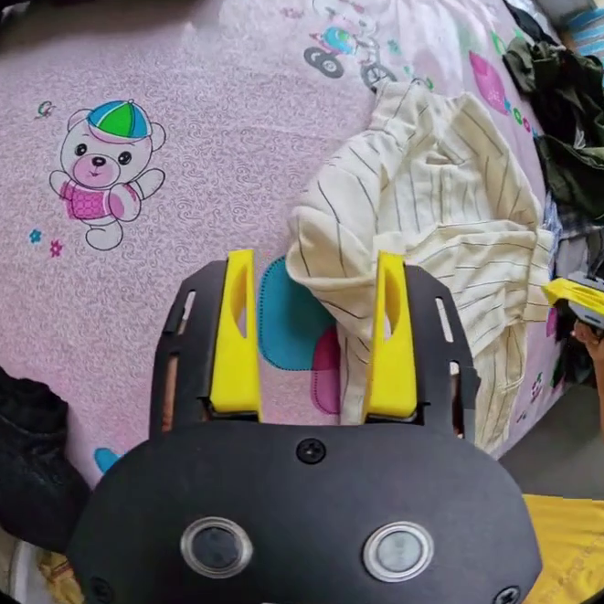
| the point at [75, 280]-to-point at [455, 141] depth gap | 7.7 cm |
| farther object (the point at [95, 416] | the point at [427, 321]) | The point at [95, 416] |
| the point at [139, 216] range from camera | 18.1 cm |
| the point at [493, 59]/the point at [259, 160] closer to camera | The point at [259, 160] |
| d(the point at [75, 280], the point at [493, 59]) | 77.1 cm |
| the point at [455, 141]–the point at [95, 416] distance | 52.9 cm |
